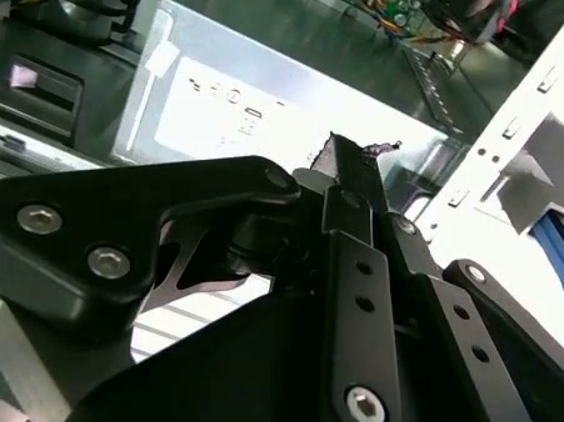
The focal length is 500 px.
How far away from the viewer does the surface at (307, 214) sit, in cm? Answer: About 11.8 centimetres from the camera.
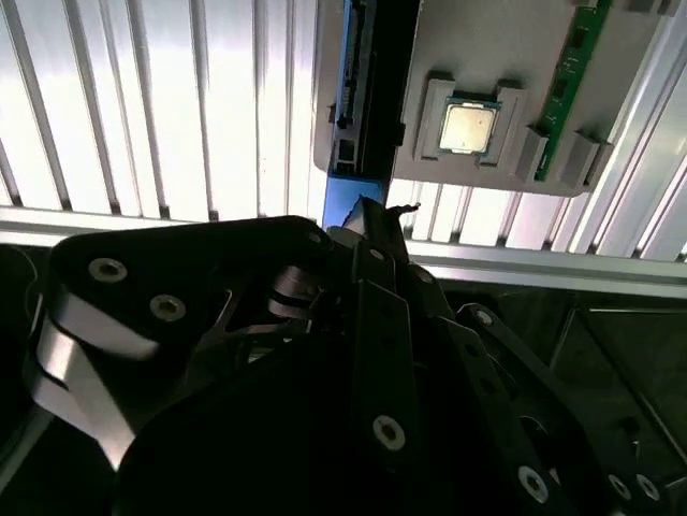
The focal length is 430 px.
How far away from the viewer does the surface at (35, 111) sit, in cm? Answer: About 30.1 centimetres from the camera.
